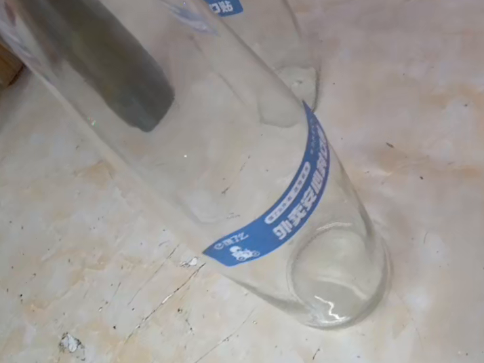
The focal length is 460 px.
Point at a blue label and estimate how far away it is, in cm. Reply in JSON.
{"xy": [293, 201], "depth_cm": 18.0}
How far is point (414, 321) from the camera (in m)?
0.282
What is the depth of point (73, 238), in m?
0.412
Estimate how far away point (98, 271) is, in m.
0.388
